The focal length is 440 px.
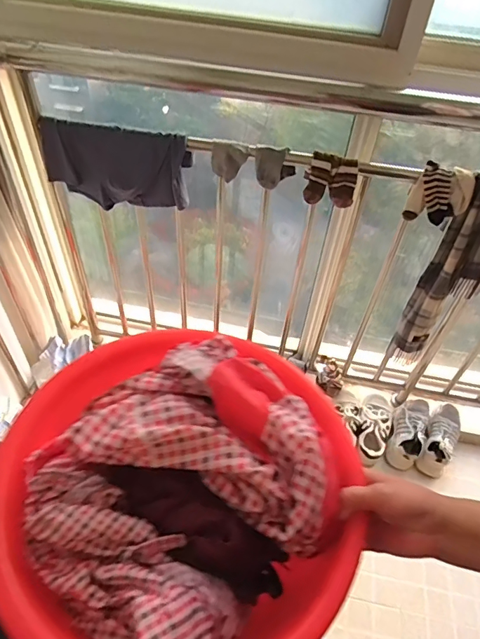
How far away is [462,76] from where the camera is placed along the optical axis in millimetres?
903

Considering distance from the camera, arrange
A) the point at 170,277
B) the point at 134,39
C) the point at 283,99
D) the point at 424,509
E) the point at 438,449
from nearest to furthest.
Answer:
1. the point at 424,509
2. the point at 283,99
3. the point at 134,39
4. the point at 438,449
5. the point at 170,277

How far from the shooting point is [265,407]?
0.423 meters

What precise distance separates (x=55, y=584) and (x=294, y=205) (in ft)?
5.440

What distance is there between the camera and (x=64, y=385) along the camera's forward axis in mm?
482

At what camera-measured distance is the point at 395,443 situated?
1.461 metres

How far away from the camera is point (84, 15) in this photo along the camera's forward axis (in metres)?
1.005

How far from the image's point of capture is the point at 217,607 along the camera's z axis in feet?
1.189

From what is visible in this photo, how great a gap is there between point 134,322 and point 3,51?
931mm

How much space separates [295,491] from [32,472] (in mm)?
249

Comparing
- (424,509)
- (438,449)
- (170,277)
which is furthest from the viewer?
(170,277)

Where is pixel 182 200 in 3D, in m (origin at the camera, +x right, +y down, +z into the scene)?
(-0.150, -0.309, 1.143)

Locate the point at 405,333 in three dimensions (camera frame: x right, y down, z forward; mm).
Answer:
(468, 39, 1254)

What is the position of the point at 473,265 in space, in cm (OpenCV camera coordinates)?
(56.7, -13.2, 107.5)

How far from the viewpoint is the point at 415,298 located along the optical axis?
120.5 cm

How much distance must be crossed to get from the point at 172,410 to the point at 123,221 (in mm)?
1327

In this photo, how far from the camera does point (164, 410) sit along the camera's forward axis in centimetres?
42.0

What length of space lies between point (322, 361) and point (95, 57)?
113.3 cm

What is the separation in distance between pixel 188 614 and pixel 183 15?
110.8 cm

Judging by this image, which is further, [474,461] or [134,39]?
[474,461]

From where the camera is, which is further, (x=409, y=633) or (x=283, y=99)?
(x=409, y=633)

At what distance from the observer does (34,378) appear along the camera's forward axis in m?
1.405

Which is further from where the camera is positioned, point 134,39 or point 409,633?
point 409,633
